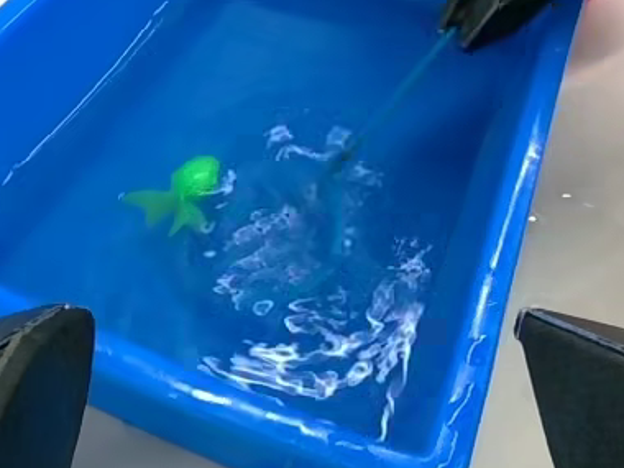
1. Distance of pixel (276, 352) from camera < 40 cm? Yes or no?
yes
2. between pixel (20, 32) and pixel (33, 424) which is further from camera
pixel (20, 32)
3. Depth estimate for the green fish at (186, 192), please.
25.1 cm
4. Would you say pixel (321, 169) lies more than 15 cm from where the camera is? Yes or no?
yes
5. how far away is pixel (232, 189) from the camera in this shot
25.7 cm
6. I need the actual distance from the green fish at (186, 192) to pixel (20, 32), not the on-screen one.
7.9 cm
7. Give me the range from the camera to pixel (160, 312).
22.2 cm
